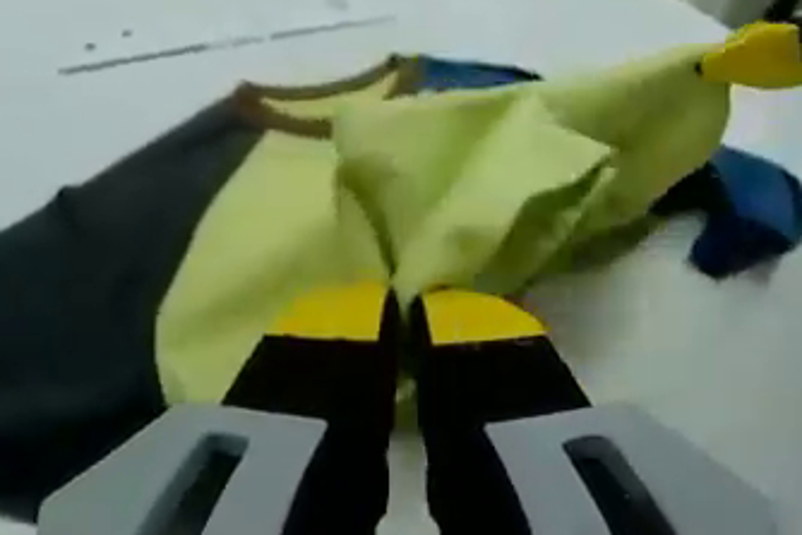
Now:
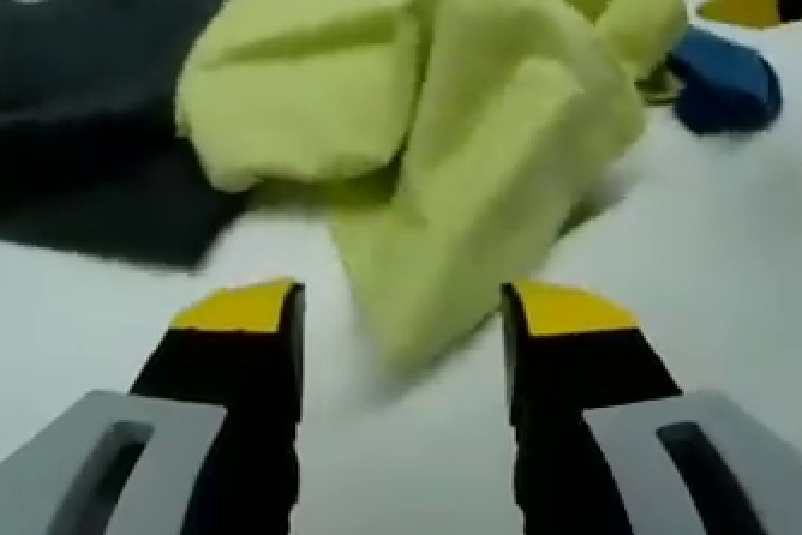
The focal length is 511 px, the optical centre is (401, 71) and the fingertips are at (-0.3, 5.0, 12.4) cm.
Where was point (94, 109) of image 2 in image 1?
[72, 381]
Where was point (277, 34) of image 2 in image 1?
[254, 267]
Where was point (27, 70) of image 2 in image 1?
out of view
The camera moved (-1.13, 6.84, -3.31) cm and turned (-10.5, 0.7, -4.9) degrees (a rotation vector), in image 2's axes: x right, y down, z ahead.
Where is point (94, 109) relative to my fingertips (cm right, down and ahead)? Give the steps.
In image 1: (72, 381)
Lens distortion: too large to triangulate
Estimated depth ≈ 18.7 cm
Right of the camera ≈ -12.9 cm
Down from the camera ≈ 1.6 cm
From the fingertips = (right, down, depth) - fingertips = (-12.9, 1.6, 18.7) - (-0.3, 5.0, 12.4) = (-12.6, -3.4, 6.3) cm
Between the fingers? no
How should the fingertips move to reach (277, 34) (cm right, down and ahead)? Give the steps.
In image 1: (254, 267)
Lens distortion: too large to triangulate
Estimated depth ≈ 26.4 cm
Right of the camera = (x - centre x) × depth / focal length = (277 - 401) × 26.4 / 511 = -6.4 cm
Down from the camera = (y - centre y) × depth / focal length = (34 - 71) × 26.4 / 511 = -1.9 cm
From the fingertips = (right, down, depth) - fingertips = (-6.4, -1.9, 26.4) - (-0.3, 5.0, 12.4) = (-6.1, -6.9, 14.0) cm
Between the fingers? no
